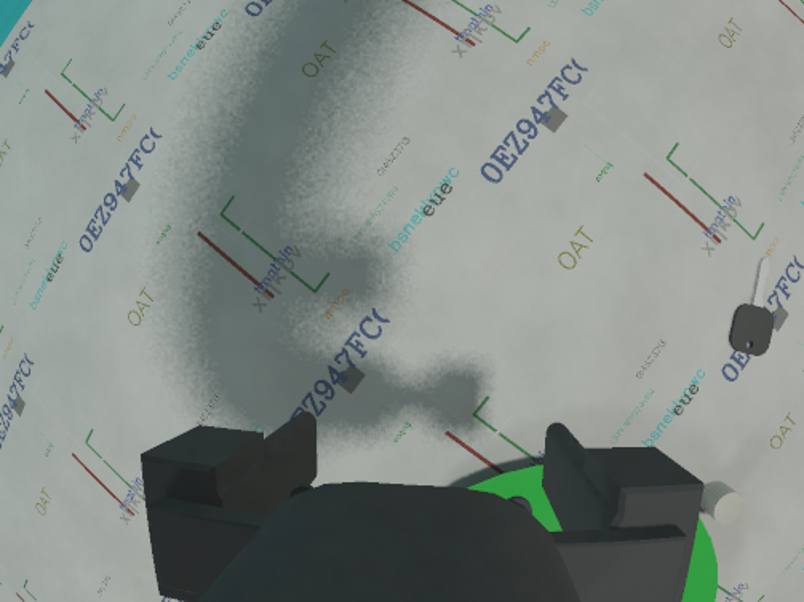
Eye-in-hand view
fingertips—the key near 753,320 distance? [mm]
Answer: about 188 millimetres
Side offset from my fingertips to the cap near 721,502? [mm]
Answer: right 143 millimetres
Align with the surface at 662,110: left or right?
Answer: right
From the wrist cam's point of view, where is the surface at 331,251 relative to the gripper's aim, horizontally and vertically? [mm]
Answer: left 51 millimetres / up 70 millimetres
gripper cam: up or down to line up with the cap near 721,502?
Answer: down
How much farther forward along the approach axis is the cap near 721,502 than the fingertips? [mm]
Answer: about 73 millimetres
